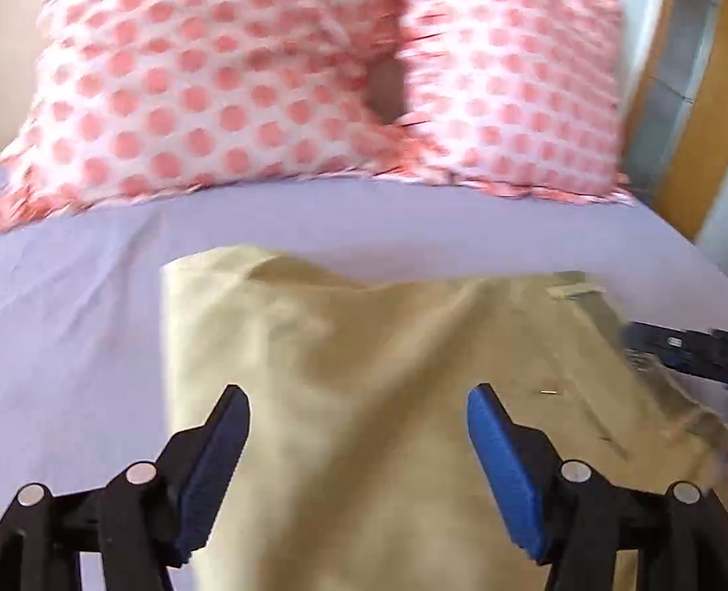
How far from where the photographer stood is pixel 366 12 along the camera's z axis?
427 millimetres

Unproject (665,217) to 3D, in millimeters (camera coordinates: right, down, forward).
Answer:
(1434, -365, 1533)

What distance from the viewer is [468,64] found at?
1.506ft

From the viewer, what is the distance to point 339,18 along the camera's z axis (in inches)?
16.09

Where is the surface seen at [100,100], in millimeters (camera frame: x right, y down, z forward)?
(-250, -184, 295)

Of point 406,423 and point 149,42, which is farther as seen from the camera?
point 149,42

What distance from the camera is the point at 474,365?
24.1 cm

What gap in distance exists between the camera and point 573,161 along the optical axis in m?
0.511

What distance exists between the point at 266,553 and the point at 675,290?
553 mm

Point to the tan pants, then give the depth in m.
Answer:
(375, 456), 0.185 m

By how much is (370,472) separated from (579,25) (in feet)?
2.178

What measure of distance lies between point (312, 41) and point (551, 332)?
0.400m

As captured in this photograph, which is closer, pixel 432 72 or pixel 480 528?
pixel 480 528

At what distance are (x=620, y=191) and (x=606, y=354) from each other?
541mm

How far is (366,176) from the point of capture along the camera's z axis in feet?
1.535

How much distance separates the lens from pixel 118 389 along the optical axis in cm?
19.9

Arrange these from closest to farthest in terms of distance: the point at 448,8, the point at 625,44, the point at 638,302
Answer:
the point at 638,302 → the point at 448,8 → the point at 625,44

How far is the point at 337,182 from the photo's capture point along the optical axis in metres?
0.450
